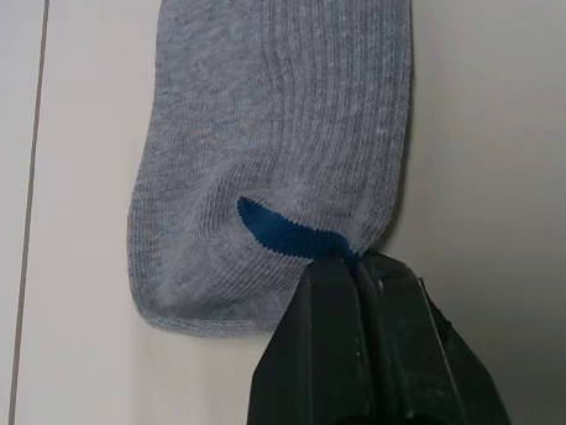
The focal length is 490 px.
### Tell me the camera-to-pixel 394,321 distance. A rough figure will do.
I'd estimate 7 centimeters.

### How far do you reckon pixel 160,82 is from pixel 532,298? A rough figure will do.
Somewhere around 11 centimeters.

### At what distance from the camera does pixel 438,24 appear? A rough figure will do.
About 10 centimeters.

